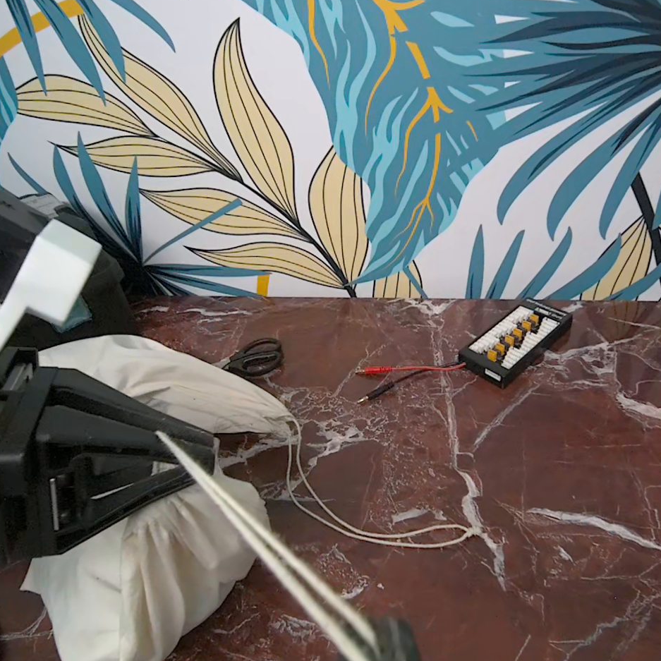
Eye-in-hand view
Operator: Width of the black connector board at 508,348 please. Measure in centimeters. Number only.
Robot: 6.9
